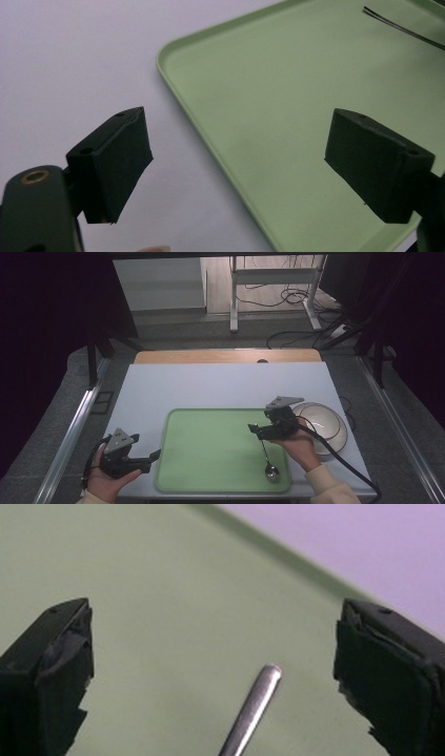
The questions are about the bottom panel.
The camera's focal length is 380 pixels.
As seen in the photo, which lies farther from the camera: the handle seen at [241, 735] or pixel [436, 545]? Pixel [436, 545]
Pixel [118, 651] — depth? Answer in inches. 7.7 inches
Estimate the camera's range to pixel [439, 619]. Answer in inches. 8.2 inches
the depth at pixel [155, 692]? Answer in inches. 7.4 inches
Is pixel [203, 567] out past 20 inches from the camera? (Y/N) N
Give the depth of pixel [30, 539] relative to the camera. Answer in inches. 9.0 inches
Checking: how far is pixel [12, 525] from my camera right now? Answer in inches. 9.2 inches
